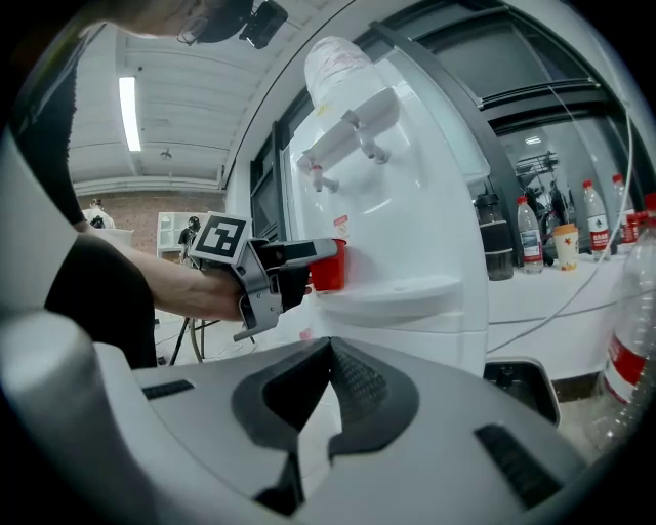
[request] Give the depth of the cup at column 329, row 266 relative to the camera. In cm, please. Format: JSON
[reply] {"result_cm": 23.5}
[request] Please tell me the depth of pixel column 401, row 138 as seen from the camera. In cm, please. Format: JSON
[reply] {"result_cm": 18.6}
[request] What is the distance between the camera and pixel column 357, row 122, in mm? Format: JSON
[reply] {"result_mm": 178}
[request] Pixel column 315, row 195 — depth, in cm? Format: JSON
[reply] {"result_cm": 32.5}
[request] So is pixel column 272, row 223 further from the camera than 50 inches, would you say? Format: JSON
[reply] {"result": true}
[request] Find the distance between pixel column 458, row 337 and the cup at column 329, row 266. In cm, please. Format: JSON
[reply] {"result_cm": 19.4}
